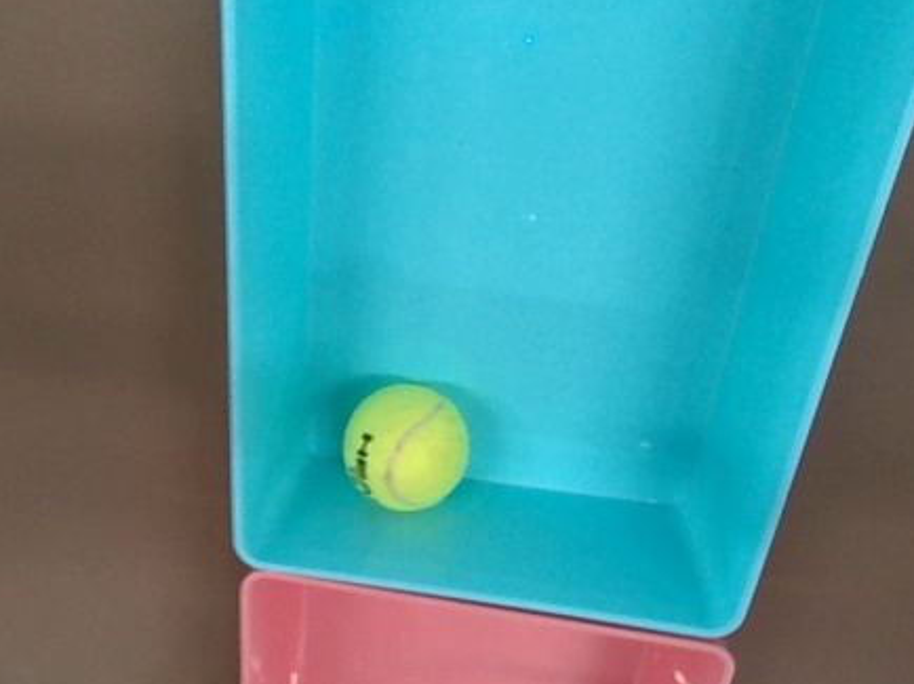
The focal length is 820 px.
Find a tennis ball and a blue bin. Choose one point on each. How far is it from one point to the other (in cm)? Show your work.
Tennis ball: pixel (405, 440), depth ≈ 41.1 cm
Blue bin: pixel (561, 175), depth ≈ 38.2 cm
Offset across the image ≈ 14.4 cm
Depth offset = 41.1 - 38.2 = 2.9 cm
Straight-line distance = √(offset across the image² + depth offset²) = √(14.4² + 2.9²) = 14.7 cm
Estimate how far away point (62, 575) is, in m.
0.55
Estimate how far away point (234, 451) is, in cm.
37.8
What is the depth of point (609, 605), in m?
0.38
